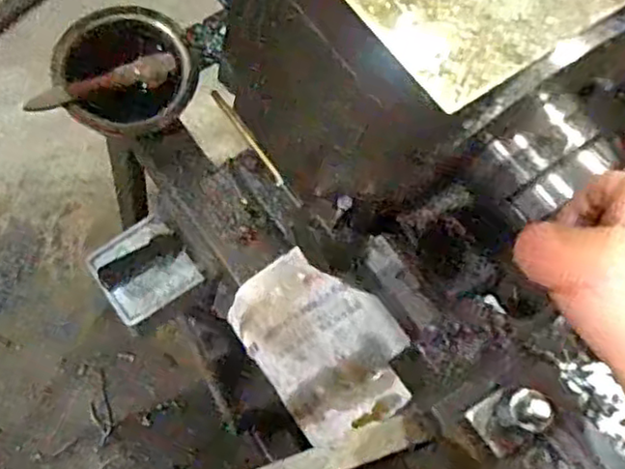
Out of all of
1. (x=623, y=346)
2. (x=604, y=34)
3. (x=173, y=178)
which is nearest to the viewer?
(x=623, y=346)

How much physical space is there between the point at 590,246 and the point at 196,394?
39.59 inches

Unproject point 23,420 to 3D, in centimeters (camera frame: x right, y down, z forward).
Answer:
(-56.9, 36.7, 118.8)

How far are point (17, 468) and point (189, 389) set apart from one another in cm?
36.9

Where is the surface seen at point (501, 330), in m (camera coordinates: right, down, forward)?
(0.117, 0.064, 0.476)

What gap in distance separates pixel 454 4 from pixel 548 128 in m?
0.09

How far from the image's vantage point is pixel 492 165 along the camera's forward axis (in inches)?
16.51

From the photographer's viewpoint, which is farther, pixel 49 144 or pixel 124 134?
pixel 49 144

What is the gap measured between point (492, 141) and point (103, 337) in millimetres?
1017

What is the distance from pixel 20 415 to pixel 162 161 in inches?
32.30

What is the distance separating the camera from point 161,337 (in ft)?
4.09

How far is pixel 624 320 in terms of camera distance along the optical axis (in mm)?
328

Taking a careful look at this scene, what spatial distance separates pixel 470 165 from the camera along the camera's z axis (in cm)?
42.3

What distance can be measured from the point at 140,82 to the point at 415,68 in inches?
13.17

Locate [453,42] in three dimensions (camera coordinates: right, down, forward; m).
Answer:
(0.065, -0.096, 0.366)

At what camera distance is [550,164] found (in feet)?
1.34

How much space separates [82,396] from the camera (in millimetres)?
1216

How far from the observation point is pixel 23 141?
4.420ft

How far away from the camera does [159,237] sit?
644mm

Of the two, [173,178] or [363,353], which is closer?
[363,353]

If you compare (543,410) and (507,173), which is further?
(507,173)

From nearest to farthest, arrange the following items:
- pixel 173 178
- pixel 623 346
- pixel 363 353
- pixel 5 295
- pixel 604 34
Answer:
pixel 623 346 < pixel 604 34 < pixel 363 353 < pixel 173 178 < pixel 5 295

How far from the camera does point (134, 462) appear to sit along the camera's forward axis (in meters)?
1.19
